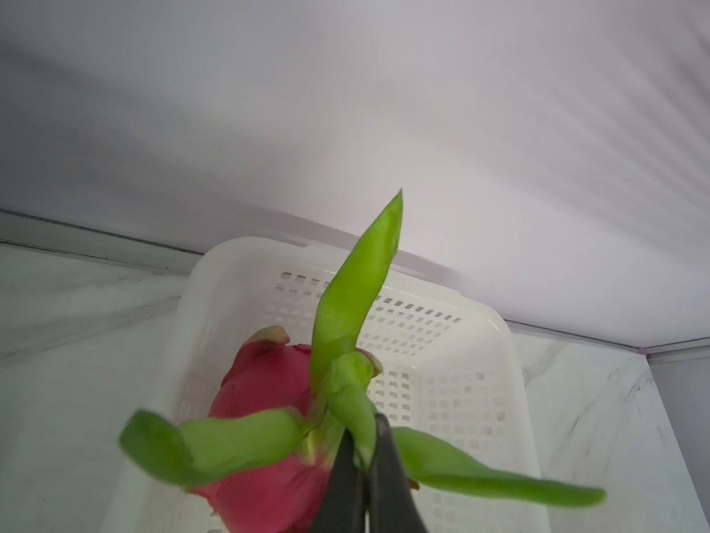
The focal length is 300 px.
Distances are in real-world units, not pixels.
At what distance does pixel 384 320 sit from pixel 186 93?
0.21 metres

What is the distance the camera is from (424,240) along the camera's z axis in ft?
0.88

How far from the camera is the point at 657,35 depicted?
124 millimetres

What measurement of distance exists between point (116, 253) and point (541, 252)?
38.1 centimetres

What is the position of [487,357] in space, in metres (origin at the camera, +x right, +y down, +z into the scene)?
(0.121, 0.077, 0.268)

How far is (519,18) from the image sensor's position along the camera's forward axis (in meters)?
0.12

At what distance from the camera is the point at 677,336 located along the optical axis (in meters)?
0.54

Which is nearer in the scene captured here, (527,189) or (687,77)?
(687,77)

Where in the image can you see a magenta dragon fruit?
[265, 415]

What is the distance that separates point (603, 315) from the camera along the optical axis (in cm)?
43.2

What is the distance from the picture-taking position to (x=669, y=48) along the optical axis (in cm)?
12.8

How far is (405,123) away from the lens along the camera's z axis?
0.17 m

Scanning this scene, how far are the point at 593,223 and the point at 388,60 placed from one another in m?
0.22

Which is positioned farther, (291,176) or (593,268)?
(593,268)

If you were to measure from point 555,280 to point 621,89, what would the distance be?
23.7 cm

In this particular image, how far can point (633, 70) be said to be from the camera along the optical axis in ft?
0.45

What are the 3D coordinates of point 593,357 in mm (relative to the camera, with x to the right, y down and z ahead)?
(416, 148, 502)

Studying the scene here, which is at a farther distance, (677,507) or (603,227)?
(677,507)
